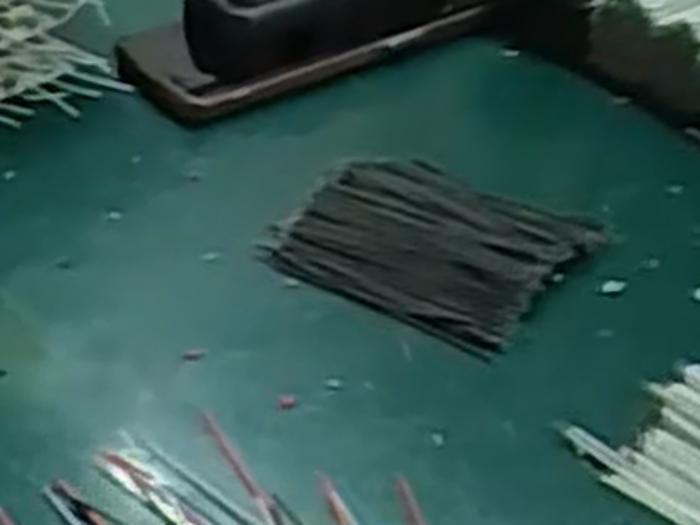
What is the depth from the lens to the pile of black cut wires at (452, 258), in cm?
44.2
